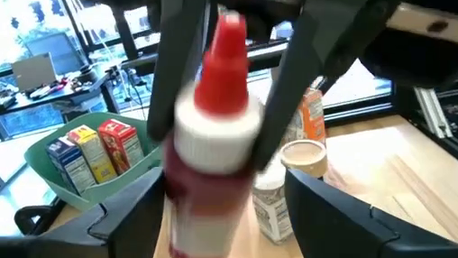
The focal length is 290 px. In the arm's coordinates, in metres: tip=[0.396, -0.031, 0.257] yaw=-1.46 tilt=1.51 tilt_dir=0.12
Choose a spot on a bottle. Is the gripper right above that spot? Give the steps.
Bottle: at (209, 175)
Spot straight below the gripper: (224, 180)
Gap right in the image: about -0.003 m
Gap up in the image: about -0.017 m
Image right, in the arm's axes = (cos(yaw), sin(yaw)) = (cos(-1.46), sin(-1.46)) = (0.111, -0.994)
Image up, in the arm's axes = (-sin(yaw), cos(yaw)) = (0.994, 0.111)
Move = gap right * image right + gap up * image up = -0.003 * (0.111, -0.994) + (-0.017) * (0.994, 0.111) = (-0.017, 0.001) m
New position = tip + move = (0.396, -0.031) + (-0.017, 0.001) = (0.379, -0.030) m
Distance to move = sqrt((-0.017)^2 + 0.001^2) = 0.017 m
Lined up (within 0.02 m)? 0.017 < 0.02, so yes
